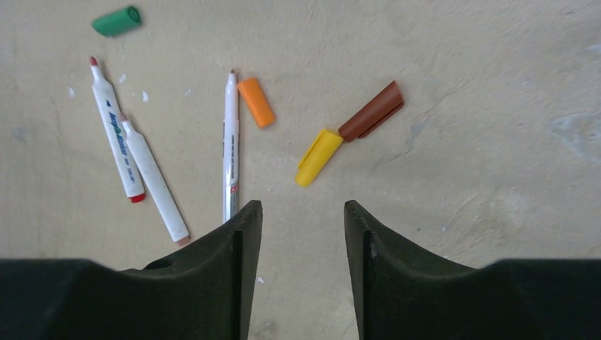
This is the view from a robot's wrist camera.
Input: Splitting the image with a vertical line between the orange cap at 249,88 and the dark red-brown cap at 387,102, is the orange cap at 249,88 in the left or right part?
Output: left
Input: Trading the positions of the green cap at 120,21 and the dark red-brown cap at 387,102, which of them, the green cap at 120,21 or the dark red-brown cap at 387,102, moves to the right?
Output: the green cap
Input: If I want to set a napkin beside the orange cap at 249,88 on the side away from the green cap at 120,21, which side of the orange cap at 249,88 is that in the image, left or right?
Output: right
